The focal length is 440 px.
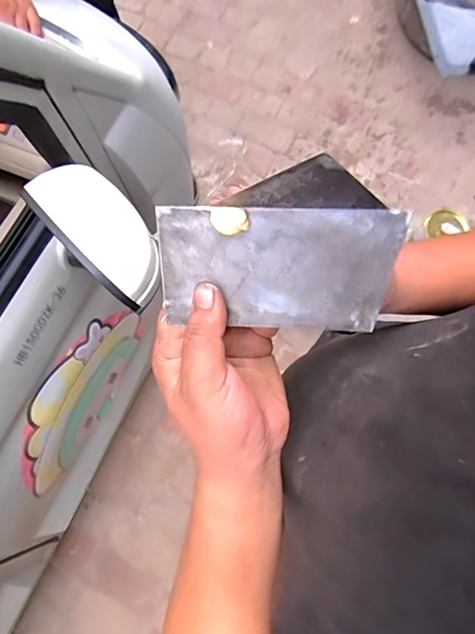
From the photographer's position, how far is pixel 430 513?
0.213m

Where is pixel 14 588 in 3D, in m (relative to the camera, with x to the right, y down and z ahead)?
(-0.487, 0.594, 0.952)

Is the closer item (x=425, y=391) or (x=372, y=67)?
(x=425, y=391)

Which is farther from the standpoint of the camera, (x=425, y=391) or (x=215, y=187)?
(x=215, y=187)

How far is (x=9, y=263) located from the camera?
56.1 cm

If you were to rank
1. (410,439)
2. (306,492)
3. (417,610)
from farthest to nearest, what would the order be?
(306,492), (410,439), (417,610)

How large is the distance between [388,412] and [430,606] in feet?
0.383

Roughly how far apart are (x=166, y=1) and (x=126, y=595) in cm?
222.9

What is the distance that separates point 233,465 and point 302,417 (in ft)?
0.360

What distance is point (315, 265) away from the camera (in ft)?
0.831

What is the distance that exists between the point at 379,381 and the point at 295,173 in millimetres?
174

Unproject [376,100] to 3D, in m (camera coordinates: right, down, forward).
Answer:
(0.555, -0.864, 1.741)

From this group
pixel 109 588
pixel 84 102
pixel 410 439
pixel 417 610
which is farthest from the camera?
pixel 109 588

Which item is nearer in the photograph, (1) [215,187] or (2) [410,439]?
(2) [410,439]

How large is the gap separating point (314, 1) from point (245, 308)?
2.062 m

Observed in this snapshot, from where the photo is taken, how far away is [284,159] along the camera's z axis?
172.8cm

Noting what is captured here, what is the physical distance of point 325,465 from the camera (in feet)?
0.974

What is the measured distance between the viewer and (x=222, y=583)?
0.290 meters

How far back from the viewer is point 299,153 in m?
1.811

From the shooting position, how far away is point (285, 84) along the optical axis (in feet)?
6.013

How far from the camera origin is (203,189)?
1.676 m

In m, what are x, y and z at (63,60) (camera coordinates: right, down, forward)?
(-0.198, -0.292, 0.497)

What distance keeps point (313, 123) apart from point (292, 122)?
8.6cm
